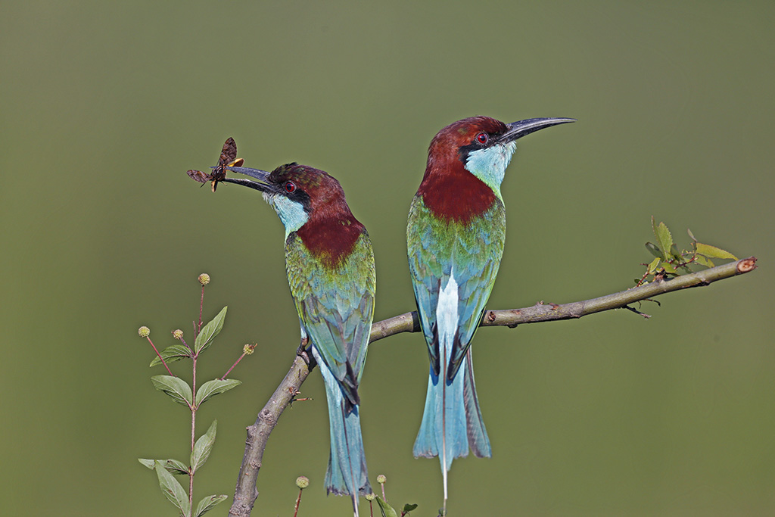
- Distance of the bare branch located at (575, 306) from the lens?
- 20.3 inches
